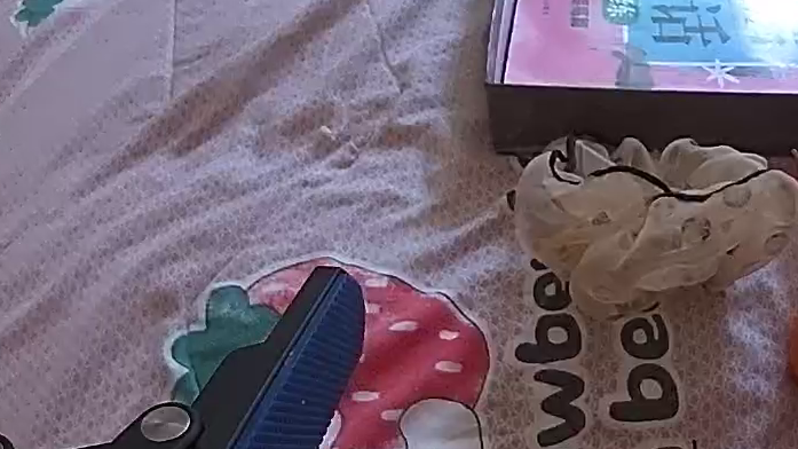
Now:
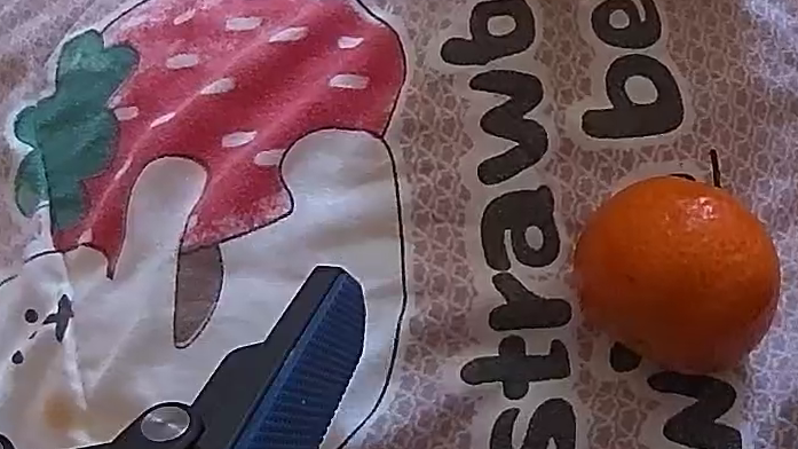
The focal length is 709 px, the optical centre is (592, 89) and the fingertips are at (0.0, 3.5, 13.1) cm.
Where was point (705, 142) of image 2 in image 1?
[692, 426]
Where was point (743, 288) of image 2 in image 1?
out of view
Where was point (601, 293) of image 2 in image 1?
out of view
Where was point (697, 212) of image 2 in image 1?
out of view
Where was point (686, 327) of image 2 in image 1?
out of view
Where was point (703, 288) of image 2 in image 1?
out of view
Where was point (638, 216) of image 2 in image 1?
out of view
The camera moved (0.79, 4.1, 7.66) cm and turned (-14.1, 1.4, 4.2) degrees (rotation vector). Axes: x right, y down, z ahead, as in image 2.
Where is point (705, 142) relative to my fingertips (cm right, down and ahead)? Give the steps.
Same point in image 1: (692, 426)
Lens distortion: too large to triangulate
Depth by eye ≈ 15.6 cm
Right of the camera = (x − centre x) × depth ÷ focal length = (705 − 592) × 15.6 ÷ 709 = 2.5 cm
Down from the camera = (y − centre y) × depth ÷ focal length = (142 − 89) × 15.6 ÷ 709 = 1.2 cm
Offset = (right, down, depth) − fingertips = (2.5, 1.2, 15.6) − (0.0, 3.5, 13.1) = (2.5, -2.3, 2.5) cm
Between the fingers? no
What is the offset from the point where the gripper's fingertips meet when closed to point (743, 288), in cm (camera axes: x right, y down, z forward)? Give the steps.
Same point in image 1: out of view, so can't triangulate
Depth by eye ≈ 11.6 cm
Right of the camera ≈ 2.6 cm
Down from the camera ≈ 3.4 cm
Offset = (right, down, depth) − fingertips = (2.6, 3.4, 11.6) − (0.0, 3.5, 13.1) = (2.6, -0.1, -1.5) cm
Between the fingers? maybe
